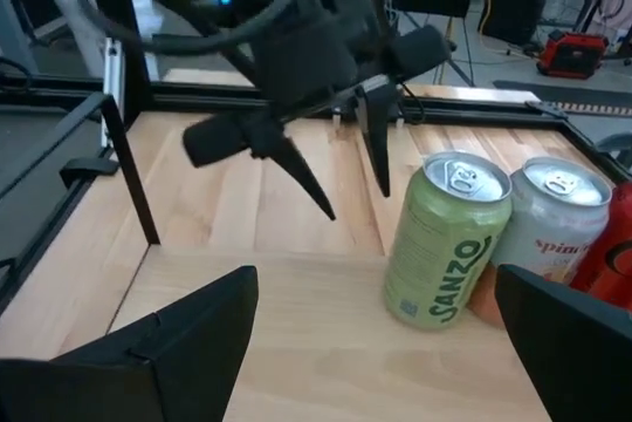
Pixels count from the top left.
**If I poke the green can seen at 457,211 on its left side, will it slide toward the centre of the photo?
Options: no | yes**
no

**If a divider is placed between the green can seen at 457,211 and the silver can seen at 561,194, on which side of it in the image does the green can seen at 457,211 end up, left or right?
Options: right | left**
left

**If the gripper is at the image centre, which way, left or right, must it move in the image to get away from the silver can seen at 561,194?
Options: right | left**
left

